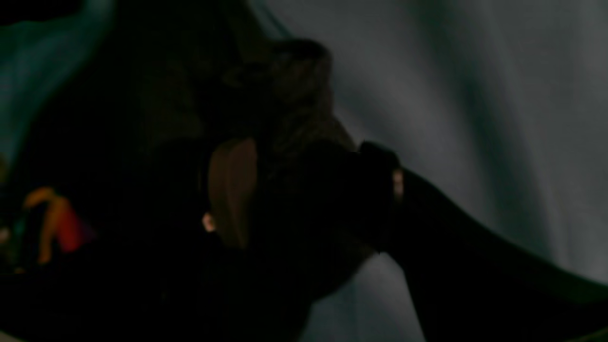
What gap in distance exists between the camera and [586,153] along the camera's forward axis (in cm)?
11.7

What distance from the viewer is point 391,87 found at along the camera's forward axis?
0.139m

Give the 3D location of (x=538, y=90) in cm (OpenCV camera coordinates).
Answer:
(11.2, -3.8, 12.3)

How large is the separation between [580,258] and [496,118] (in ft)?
0.236

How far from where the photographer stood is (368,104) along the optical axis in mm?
141

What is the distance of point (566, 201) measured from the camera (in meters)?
0.117

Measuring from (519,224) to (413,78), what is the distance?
88mm

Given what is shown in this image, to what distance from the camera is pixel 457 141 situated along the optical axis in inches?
5.11

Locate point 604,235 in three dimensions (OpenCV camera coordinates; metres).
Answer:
(0.134, 0.029, 0.113)

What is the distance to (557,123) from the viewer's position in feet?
0.395

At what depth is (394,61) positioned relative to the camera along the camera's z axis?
14.0cm

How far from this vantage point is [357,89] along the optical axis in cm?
14.4

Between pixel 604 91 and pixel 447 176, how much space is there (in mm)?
79

